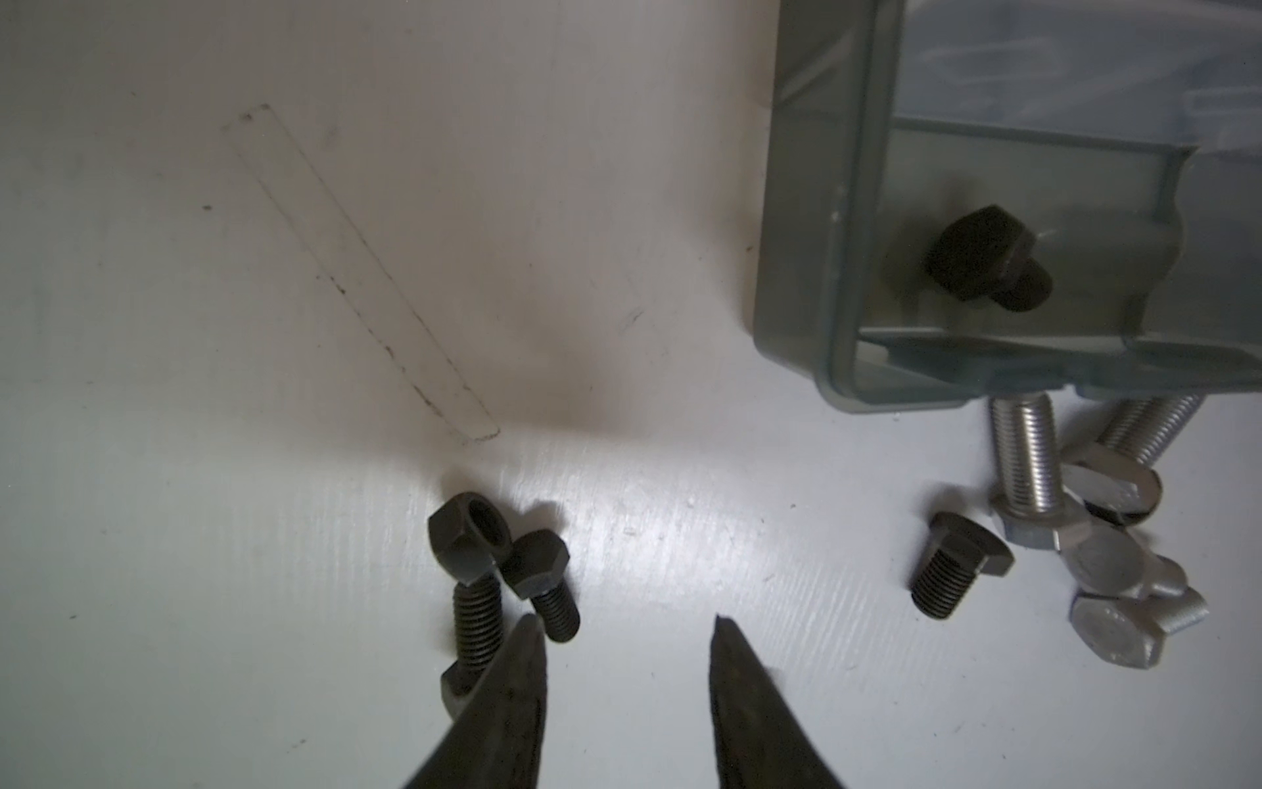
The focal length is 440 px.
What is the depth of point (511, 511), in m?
0.132
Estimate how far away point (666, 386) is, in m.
0.131
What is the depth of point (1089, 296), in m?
0.146
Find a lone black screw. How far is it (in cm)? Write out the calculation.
Pixel: (955, 565)
Endpoints: (910, 590), (986, 530)
Span in the image = √((986 − 910)² + (590 − 530)²) = 97 px
Actual span ≈ 3.3 cm
Distance from the camera = focal length × actual span ÷ span in the image = 440 × 3.3 ÷ 97 = 15.0 cm
